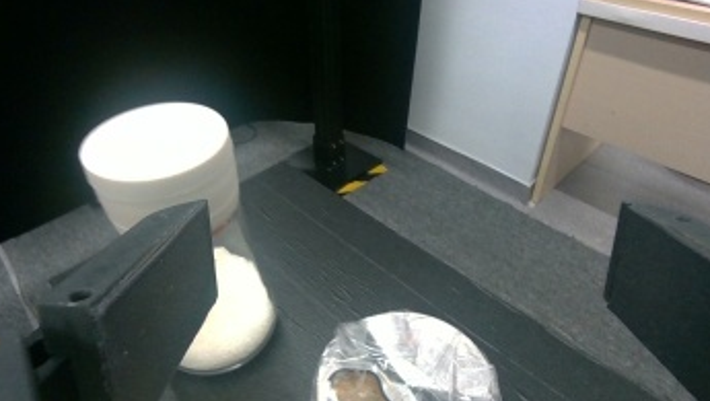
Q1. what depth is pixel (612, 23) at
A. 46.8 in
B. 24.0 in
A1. A

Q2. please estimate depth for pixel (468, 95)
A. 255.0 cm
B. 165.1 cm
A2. B

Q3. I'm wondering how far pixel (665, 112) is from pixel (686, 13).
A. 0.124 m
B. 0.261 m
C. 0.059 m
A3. B

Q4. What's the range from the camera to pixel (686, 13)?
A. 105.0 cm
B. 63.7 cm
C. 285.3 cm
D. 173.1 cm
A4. A

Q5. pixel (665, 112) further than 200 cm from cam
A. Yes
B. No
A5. B

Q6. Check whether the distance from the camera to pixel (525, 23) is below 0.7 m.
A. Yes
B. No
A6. B

